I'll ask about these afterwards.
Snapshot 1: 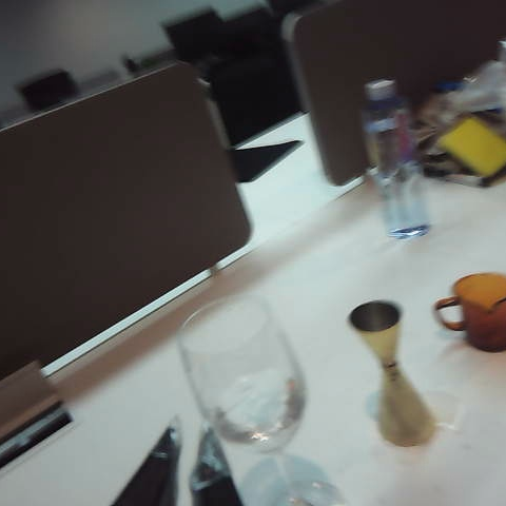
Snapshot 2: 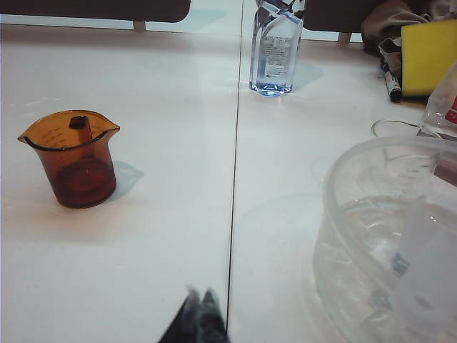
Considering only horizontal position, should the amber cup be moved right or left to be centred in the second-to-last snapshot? left
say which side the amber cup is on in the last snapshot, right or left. left
